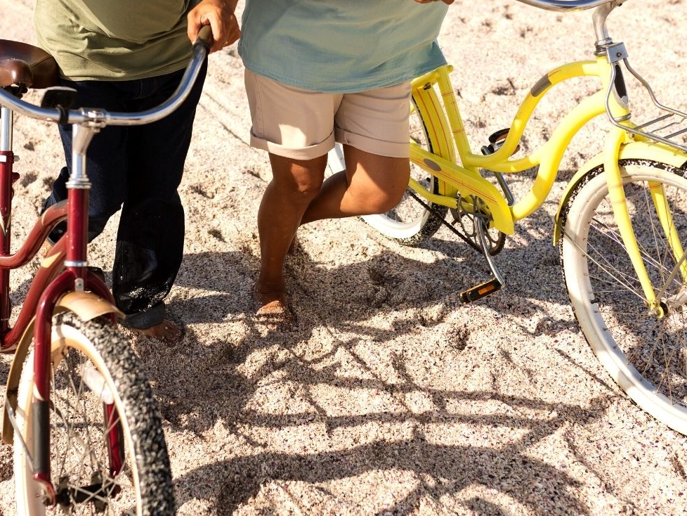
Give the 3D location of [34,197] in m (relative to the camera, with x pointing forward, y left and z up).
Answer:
(3.86, 1.44, 0.28)

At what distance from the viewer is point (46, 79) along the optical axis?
2.21m

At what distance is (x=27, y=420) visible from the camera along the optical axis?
189 centimetres

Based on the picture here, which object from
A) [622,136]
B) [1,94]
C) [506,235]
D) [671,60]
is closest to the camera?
[1,94]

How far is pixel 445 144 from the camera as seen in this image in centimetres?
320

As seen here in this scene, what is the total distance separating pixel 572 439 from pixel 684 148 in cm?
98

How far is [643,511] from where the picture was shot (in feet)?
8.26

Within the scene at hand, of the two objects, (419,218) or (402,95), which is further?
(419,218)

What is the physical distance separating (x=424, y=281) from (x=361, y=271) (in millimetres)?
266

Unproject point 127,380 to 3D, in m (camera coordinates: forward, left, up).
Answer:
(1.70, 0.44, -0.25)

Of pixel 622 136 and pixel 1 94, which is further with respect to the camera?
pixel 622 136

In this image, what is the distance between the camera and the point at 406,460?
2.65m

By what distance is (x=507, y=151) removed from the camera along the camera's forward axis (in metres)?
3.07

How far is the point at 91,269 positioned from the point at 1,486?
3.09 feet

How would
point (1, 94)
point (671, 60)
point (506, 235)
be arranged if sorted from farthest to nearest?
point (671, 60)
point (506, 235)
point (1, 94)

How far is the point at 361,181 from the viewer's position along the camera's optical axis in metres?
2.97

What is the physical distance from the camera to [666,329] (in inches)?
124

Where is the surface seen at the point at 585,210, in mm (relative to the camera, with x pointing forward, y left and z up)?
(2843, -794, 157)

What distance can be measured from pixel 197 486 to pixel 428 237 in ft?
5.36

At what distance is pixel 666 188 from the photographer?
12.6 feet

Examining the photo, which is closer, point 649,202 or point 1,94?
point 1,94

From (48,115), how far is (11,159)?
2.43 feet

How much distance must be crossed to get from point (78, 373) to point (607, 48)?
1741 millimetres
